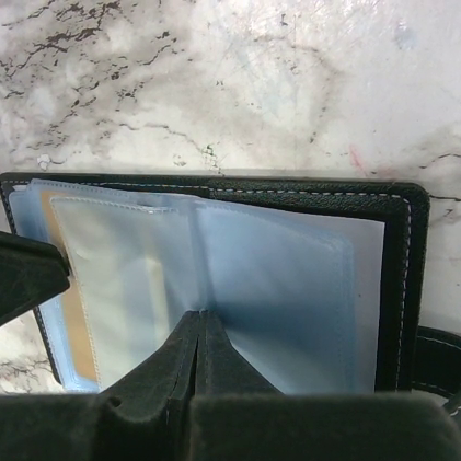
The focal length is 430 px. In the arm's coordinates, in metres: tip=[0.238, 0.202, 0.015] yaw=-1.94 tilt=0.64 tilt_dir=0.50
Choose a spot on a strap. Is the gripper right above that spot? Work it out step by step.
Strap: pixel (449, 361)
Where the gripper would land: (210, 314)
Gap right in the picture ≈ 0.075 m
Gap up in the picture ≈ 0.011 m, after correcting for the viewing angle (in raw pixels, the point is below the landing spot)
Picture right, in the arm's axes = (cos(yaw), sin(yaw)) = (cos(-1.94), sin(-1.94)) = (-0.361, -0.933)
Picture up, in the arm's axes = (-sin(yaw), cos(yaw)) = (0.933, -0.361)
Move = gap right * picture right + gap up * picture up = 0.075 * (-0.361, -0.933) + 0.011 * (0.933, -0.361) = (-0.017, -0.074) m
New position = tip + move = (0.238, 0.202) + (-0.017, -0.074) = (0.221, 0.128) m
Distance to move = sqrt((-0.017)^2 + (-0.074)^2) = 0.076 m
Lined up (within 0.02 m)? 0.076 >= 0.02, so no
